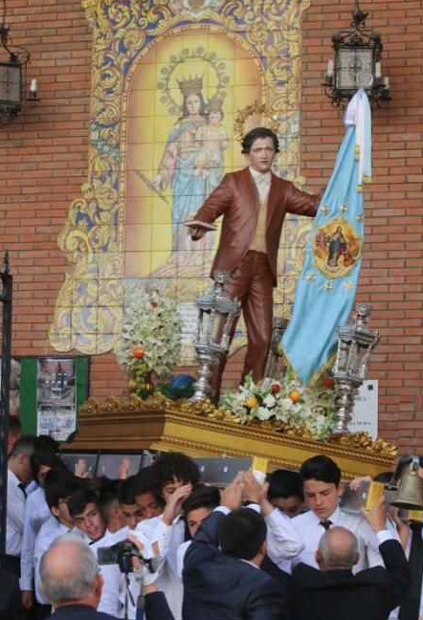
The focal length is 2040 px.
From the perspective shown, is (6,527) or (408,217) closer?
(6,527)

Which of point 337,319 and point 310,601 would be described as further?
point 337,319

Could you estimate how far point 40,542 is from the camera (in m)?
11.7

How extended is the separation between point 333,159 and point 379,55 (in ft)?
3.17

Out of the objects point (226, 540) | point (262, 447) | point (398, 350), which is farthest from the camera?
point (398, 350)

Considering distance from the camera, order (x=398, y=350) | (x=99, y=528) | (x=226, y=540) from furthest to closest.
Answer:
(x=398, y=350)
(x=99, y=528)
(x=226, y=540)

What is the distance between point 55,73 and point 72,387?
2.84 metres

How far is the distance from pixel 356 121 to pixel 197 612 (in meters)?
6.95

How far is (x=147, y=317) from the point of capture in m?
13.7

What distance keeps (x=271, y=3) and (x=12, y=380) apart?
3981 mm

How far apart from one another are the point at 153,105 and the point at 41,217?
1402mm

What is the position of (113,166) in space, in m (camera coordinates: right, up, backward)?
(-0.86, 1.26, -17.94)

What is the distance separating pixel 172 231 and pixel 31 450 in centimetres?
521

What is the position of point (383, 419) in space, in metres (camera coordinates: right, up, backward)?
(1.41, -0.90, -16.72)

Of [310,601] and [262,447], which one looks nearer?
[310,601]

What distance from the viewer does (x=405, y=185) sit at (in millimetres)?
17095

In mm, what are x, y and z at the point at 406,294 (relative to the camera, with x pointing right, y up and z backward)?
(1615, 131, -16918)

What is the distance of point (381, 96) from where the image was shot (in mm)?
17021

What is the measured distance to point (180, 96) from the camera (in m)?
18.0

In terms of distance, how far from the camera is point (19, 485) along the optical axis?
41.9ft

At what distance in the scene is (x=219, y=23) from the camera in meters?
18.0

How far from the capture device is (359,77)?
1682cm

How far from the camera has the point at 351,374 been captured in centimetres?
1355
